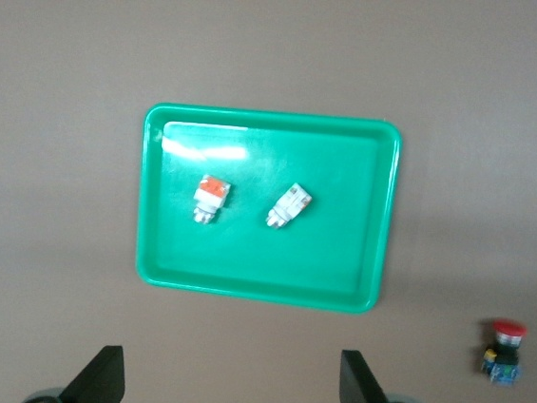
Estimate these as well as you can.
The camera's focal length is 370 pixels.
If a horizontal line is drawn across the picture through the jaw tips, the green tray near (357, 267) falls above it.
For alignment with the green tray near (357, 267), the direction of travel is right.
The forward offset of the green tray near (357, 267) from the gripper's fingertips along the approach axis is 34.5 cm.
